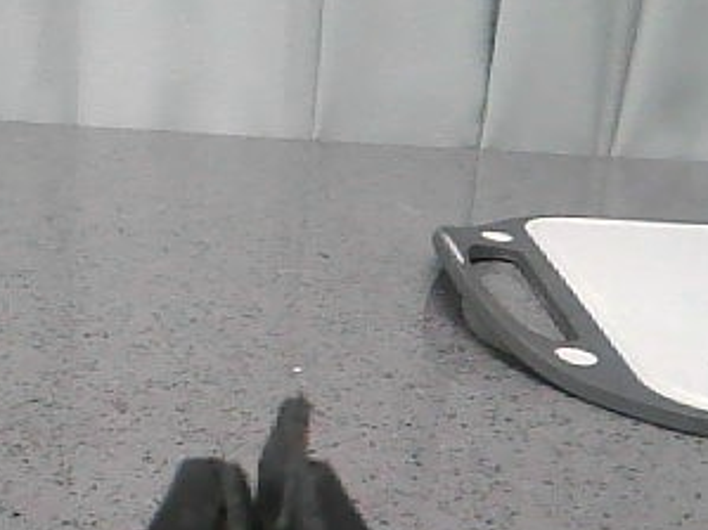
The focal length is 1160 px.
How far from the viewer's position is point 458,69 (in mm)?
789

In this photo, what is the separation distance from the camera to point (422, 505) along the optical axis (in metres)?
0.339

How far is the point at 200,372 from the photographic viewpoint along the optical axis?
41.3 centimetres

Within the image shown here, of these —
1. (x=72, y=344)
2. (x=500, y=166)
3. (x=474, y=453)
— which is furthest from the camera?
(x=500, y=166)

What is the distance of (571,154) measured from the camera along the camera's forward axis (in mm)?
818

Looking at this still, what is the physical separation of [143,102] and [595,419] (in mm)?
465

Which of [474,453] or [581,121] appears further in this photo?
[581,121]

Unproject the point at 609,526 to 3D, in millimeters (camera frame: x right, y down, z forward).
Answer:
(73, 75, 339)

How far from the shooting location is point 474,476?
35.9 centimetres

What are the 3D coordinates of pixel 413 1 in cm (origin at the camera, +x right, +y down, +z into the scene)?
(3.8, -17.3, 76.9)

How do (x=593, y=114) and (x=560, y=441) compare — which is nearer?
(x=560, y=441)

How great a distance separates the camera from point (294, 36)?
77.0cm

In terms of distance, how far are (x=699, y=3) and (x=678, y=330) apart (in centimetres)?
38.7

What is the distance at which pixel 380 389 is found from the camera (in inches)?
16.28

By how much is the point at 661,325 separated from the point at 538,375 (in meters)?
0.075

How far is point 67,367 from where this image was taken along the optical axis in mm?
407

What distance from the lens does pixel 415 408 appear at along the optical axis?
40.1cm

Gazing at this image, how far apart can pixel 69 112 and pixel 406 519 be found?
0.523 m

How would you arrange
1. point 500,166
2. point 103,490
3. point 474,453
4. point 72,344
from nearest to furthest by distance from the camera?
point 103,490 < point 474,453 < point 72,344 < point 500,166

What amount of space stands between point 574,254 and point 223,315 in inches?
7.61

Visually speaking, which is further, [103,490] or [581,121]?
[581,121]

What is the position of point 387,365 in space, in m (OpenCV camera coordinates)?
(0.012, 0.038, 0.435)

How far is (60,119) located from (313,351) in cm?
40.5
